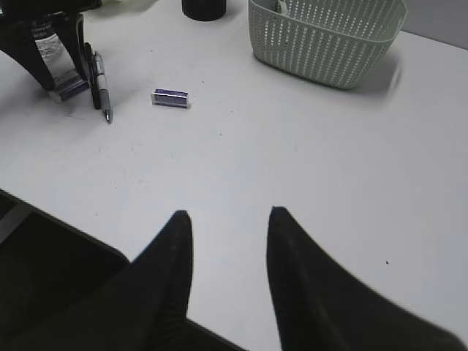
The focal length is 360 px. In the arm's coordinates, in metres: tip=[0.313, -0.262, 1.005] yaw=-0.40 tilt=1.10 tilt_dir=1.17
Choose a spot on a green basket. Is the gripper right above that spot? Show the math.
Green basket: pixel (329, 36)
Spot straight below the gripper: below the image
Error right in the image ≈ 0.129 m
Error up in the image ≈ 0.341 m
Image right, in the arm's axes = (cos(yaw), sin(yaw)) = (cos(-0.40), sin(-0.40)) = (0.921, -0.389)
Image up, in the arm's axes = (-sin(yaw), cos(yaw)) = (0.389, 0.921)
Move = error right * image right + error up * image up = 0.129 * (0.921, -0.389) + 0.341 * (0.389, 0.921) = (0.251, 0.264) m
Goal = tip + move = (0.313, -0.262) + (0.251, 0.264) = (0.564, 0.002) m
Length of the move = sqrt(0.251^2 + 0.264^2) = 0.364 m
Lined up (within 0.02 m)? 0.364 >= 0.02, so no
